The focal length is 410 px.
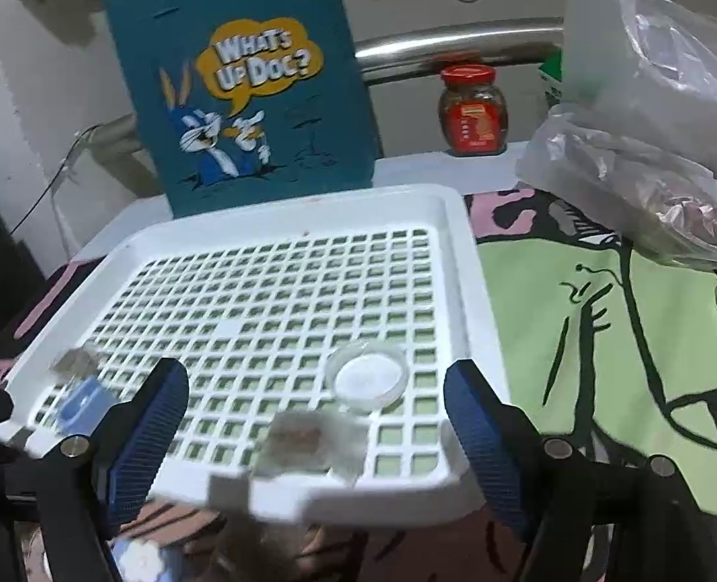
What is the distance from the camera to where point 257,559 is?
0.476 feet

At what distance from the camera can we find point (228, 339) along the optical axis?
25.0cm

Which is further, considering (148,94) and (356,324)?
(148,94)

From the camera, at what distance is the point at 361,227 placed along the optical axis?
1.074ft

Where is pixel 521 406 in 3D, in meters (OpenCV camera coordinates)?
(0.081, 0.058, 0.184)

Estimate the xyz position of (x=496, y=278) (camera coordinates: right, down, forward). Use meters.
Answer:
(0.094, -0.007, 0.265)

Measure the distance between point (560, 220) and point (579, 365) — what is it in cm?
15.1

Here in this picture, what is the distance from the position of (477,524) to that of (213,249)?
0.306 m

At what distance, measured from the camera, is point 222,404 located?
20.6cm

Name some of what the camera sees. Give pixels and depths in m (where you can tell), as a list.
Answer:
- round clear lid [367, 377]
- teal tote bag [238, 77]: 0.381 m
- printed cloth [641, 341]: 0.190 m

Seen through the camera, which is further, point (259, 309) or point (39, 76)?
point (39, 76)

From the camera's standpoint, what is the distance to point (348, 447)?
162 mm

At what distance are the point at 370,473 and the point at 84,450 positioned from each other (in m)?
0.122

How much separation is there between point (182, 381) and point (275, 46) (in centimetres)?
37.7

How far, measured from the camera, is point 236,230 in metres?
0.347

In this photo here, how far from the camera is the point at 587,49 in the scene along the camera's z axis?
0.768ft

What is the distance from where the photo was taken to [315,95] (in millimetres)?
383

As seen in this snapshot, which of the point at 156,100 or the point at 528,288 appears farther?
the point at 156,100
